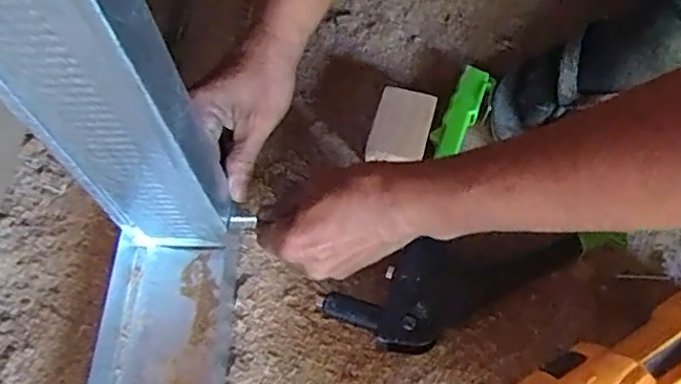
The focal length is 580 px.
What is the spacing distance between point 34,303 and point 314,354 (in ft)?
0.656

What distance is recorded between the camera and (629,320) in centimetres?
39.7

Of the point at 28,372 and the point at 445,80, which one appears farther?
the point at 445,80

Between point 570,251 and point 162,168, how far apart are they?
288 millimetres

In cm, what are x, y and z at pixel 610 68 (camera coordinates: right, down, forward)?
(21.1, -9.7, 43.7)

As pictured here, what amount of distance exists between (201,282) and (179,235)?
0.038 metres

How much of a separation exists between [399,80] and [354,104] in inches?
1.92

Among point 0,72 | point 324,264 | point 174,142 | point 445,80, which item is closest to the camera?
point 0,72

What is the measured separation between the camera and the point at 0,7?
249 mm

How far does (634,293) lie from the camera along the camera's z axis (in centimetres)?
40.6

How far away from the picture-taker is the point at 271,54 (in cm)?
42.3

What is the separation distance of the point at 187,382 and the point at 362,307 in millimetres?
123

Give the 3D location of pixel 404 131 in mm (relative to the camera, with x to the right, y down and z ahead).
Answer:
(52, -48, 463)

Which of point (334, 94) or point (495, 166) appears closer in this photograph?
point (495, 166)

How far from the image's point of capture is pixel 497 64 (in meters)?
0.507

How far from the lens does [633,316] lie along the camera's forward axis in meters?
0.399

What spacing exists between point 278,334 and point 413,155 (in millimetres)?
167

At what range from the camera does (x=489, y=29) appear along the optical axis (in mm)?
534

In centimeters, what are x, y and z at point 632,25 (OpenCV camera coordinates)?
(23.6, -13.4, 44.8)

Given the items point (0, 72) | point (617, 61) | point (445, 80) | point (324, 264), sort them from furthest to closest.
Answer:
point (445, 80), point (617, 61), point (324, 264), point (0, 72)

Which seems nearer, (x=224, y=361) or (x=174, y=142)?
(x=174, y=142)

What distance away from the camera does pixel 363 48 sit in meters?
0.540

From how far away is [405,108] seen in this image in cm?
47.0
